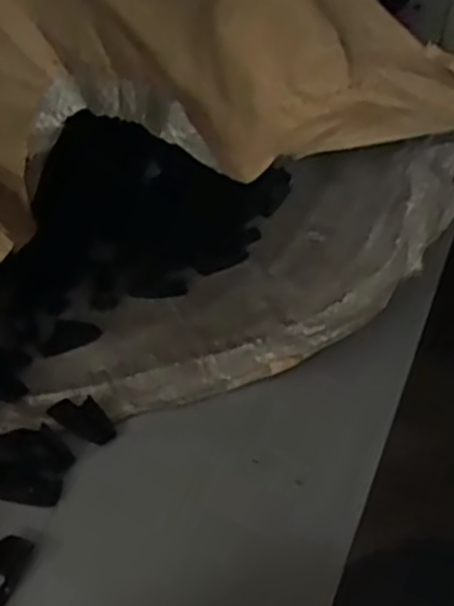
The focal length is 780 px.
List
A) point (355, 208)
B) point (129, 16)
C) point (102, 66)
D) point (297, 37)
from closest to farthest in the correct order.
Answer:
1. point (102, 66)
2. point (129, 16)
3. point (297, 37)
4. point (355, 208)

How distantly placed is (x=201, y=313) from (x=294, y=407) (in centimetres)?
10.9

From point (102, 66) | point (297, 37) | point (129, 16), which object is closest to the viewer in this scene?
point (102, 66)

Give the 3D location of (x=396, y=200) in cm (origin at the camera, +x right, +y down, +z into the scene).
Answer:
(10.8, -6.6, 52.5)

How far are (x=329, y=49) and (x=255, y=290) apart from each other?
16.4 centimetres

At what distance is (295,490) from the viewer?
0.435 metres

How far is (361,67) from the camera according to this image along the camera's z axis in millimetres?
486

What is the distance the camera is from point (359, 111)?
1.563ft

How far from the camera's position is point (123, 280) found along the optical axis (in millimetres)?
561

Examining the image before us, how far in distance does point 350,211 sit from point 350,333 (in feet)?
0.346

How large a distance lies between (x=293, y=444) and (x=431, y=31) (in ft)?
2.626

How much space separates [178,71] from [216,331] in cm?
16.5

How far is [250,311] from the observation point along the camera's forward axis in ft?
1.763

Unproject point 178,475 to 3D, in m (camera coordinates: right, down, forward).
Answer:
(-0.027, 0.096, 0.433)

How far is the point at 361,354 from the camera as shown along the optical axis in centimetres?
48.4

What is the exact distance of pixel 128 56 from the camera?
0.435m

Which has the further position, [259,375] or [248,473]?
[259,375]

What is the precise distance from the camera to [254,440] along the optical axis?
1.496ft

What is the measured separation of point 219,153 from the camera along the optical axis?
0.462 m

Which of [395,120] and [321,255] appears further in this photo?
[321,255]

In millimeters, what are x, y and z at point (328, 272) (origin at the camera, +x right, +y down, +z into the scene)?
(68, -20, 543)

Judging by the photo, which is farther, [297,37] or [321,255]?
[321,255]

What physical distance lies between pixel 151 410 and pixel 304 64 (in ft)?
0.748
